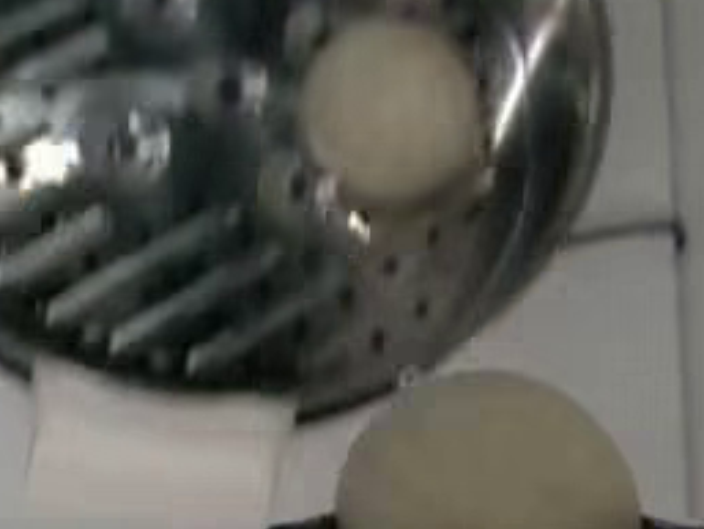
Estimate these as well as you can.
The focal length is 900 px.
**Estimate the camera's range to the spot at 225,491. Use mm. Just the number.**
303

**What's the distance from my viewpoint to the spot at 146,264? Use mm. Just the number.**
375

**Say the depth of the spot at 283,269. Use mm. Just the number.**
386

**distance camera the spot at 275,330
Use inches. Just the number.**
14.9

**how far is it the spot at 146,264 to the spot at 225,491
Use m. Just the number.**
0.112

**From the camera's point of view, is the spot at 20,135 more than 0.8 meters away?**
Nope

